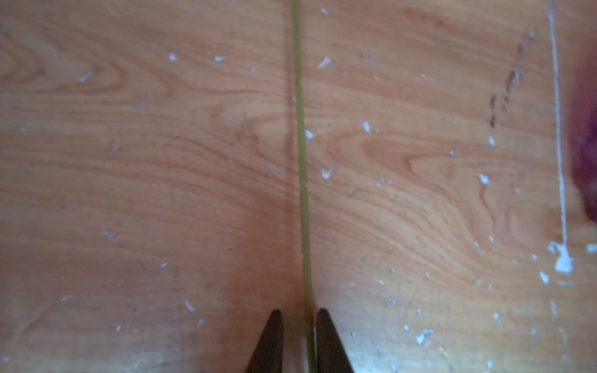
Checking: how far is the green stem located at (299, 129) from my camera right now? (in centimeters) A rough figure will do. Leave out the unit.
10
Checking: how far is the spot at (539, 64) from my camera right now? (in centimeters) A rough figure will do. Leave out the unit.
13
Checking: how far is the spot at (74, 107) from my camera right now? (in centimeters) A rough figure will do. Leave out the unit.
9
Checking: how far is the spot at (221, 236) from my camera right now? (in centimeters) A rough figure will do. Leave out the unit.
10
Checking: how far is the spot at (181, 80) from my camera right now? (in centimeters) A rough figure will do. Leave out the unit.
10
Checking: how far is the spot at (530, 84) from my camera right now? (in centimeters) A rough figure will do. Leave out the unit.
13
